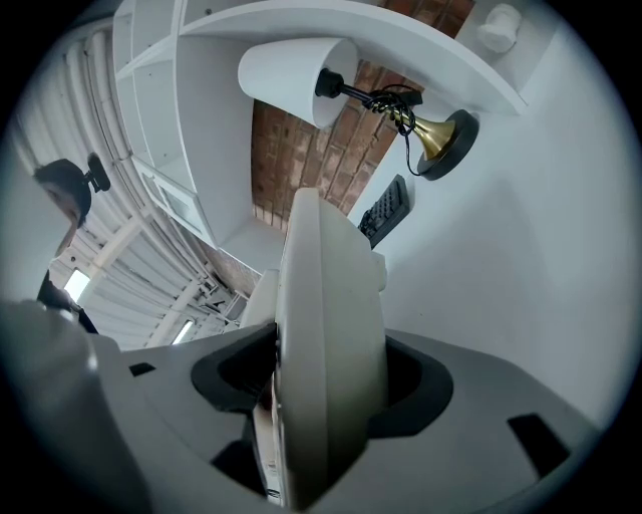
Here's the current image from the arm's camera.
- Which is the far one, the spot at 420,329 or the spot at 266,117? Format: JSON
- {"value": "spot at 266,117"}
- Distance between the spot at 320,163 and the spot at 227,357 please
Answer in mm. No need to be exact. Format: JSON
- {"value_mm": 572}
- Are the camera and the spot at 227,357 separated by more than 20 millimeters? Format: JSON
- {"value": true}
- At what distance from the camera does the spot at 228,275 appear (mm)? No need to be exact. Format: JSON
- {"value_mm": 2562}
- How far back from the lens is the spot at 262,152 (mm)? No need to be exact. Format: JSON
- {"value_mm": 527}
